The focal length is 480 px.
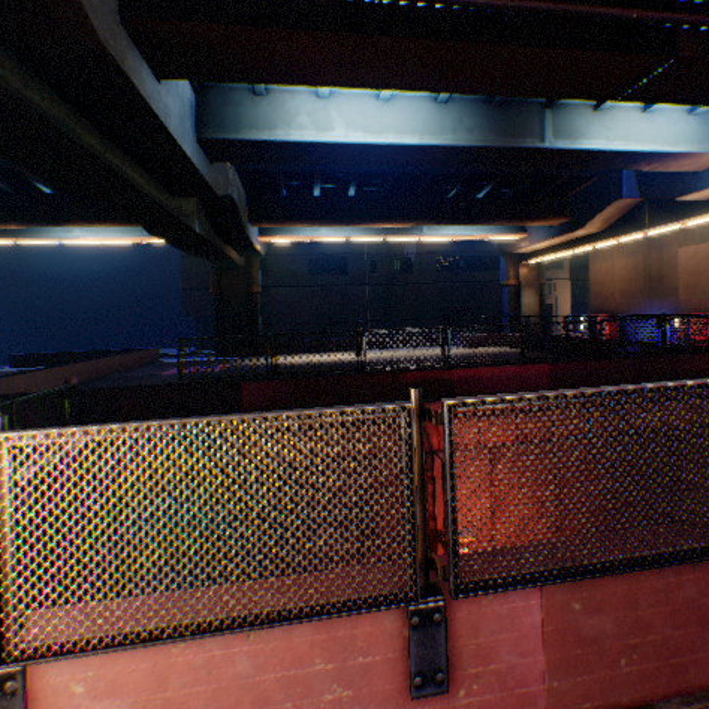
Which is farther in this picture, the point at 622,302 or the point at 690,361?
the point at 622,302

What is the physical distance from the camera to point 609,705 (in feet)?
10.9

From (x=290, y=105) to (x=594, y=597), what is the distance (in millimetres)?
13837

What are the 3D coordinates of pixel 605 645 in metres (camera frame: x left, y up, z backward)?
(-1.72, -1.95, -3.27)

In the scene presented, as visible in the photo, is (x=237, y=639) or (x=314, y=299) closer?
(x=237, y=639)

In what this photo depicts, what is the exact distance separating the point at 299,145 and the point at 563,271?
41469mm

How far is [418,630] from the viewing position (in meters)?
3.05

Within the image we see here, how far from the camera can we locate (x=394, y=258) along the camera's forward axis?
48.2 meters

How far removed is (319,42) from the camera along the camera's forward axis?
844 centimetres

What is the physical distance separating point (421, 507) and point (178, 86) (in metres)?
12.1

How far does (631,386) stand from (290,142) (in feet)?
42.3

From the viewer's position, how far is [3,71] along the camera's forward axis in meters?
7.28

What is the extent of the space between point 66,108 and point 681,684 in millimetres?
11811

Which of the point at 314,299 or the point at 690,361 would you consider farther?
the point at 314,299

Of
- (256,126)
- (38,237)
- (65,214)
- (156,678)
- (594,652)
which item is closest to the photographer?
(156,678)

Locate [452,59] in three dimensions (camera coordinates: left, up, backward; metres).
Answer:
(-1.97, 5.93, -8.92)

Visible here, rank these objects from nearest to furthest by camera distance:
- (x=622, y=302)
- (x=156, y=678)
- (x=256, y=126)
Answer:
(x=156, y=678), (x=256, y=126), (x=622, y=302)

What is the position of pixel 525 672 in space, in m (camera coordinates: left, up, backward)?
(-1.14, -2.06, -3.23)

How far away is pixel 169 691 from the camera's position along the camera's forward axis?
3031 mm

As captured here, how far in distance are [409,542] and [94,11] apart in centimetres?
830

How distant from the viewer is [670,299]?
87.8 ft

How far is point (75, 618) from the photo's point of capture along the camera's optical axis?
3251 mm

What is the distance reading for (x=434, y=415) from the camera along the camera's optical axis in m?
2.88
